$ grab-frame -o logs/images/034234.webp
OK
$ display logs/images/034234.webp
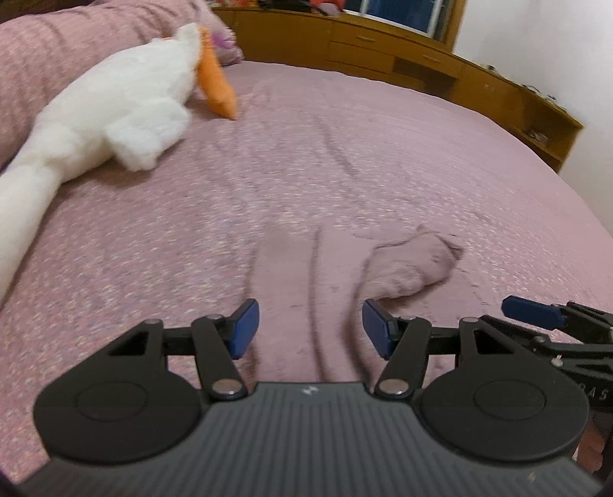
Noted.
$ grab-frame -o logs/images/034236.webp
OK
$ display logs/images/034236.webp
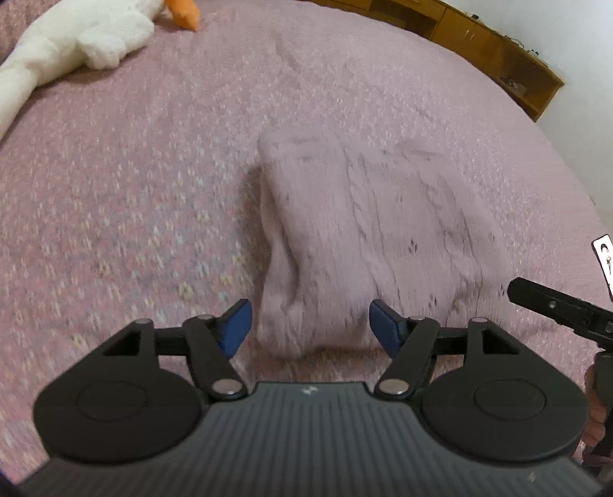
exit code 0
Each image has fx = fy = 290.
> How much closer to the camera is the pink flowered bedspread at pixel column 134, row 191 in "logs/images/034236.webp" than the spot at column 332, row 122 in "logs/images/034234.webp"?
43.7 cm
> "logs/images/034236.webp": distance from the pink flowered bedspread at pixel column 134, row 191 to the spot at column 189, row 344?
~20.8 cm
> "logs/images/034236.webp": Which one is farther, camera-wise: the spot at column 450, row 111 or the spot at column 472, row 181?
the spot at column 450, row 111
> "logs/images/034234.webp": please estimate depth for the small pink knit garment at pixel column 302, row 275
~28.9 cm
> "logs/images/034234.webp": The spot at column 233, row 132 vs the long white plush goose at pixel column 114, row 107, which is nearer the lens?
the long white plush goose at pixel column 114, row 107
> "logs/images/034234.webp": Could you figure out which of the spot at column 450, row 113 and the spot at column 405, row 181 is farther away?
the spot at column 450, row 113
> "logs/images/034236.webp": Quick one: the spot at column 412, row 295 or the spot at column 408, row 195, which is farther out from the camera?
the spot at column 408, row 195
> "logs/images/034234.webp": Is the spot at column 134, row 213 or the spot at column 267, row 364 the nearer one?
the spot at column 267, row 364
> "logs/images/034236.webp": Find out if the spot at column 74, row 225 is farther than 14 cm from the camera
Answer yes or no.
yes
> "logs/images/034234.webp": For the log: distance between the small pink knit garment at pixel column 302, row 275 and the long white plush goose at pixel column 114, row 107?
~39.4 cm
